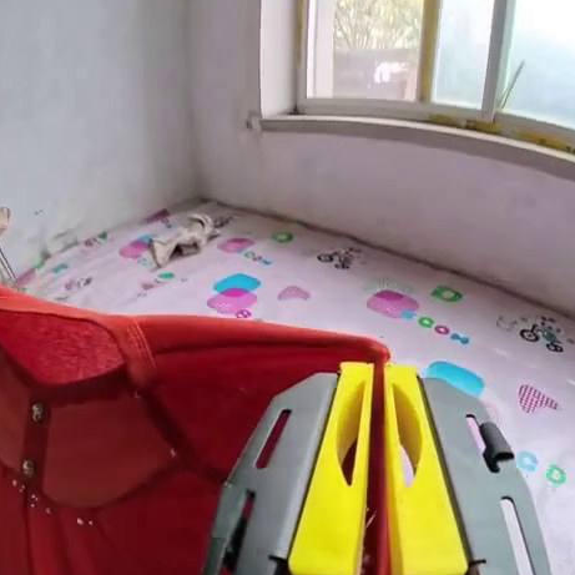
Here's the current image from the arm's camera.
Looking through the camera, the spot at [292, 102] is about 1.990 metres away.
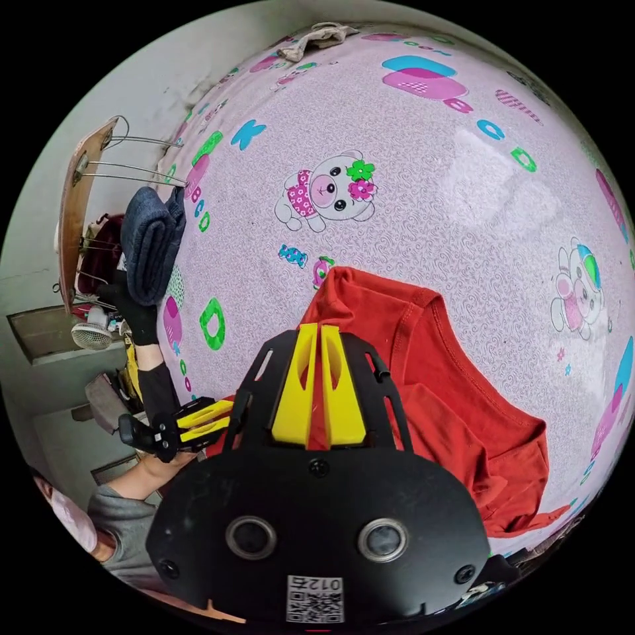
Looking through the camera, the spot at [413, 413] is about 0.225 metres away.
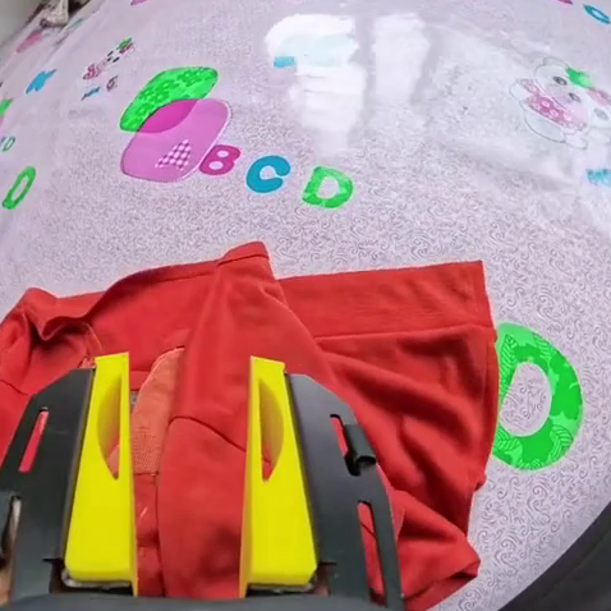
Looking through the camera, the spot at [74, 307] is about 0.408 metres away.
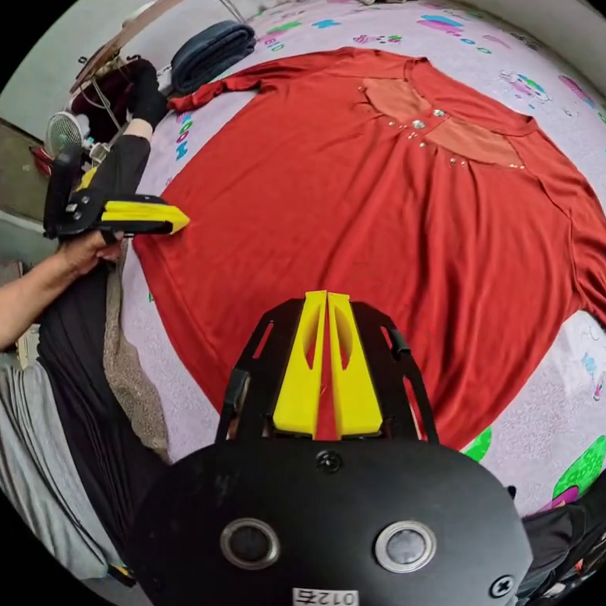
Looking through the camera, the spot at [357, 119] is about 0.320 metres away.
